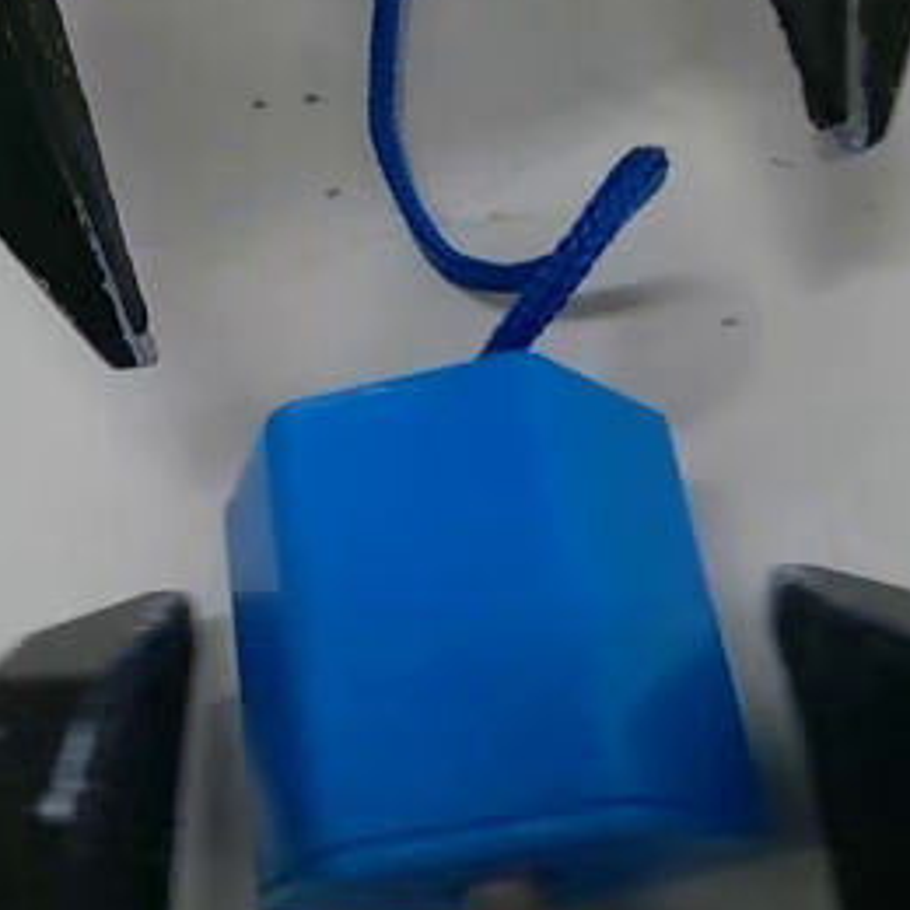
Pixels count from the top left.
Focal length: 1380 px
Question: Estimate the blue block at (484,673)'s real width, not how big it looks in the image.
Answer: 3.3 centimeters

